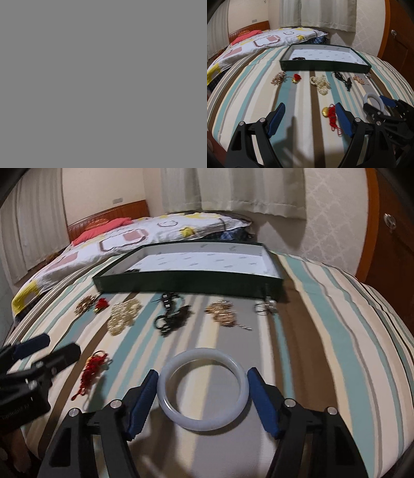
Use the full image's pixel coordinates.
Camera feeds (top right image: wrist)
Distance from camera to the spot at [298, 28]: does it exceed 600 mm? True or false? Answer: true
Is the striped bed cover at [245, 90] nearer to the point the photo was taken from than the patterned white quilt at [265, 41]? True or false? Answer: true
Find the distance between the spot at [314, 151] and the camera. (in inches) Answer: The depth is 3.6 in.
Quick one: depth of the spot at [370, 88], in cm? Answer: It's 19.8 cm away.
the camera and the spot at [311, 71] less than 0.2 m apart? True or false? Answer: false
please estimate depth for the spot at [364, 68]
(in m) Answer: Depth: 0.240 m.
